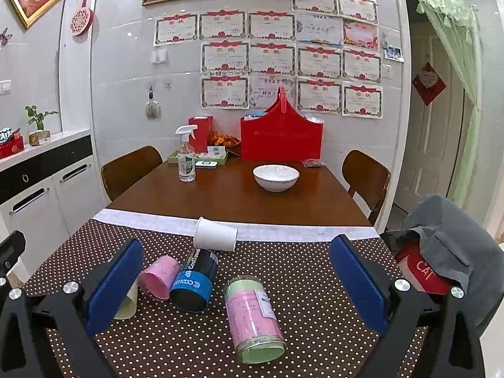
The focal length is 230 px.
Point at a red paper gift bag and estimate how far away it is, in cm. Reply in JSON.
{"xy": [280, 137], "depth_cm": 112.7}
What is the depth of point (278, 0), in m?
1.047
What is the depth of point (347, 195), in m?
0.777
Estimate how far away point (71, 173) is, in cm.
123.1
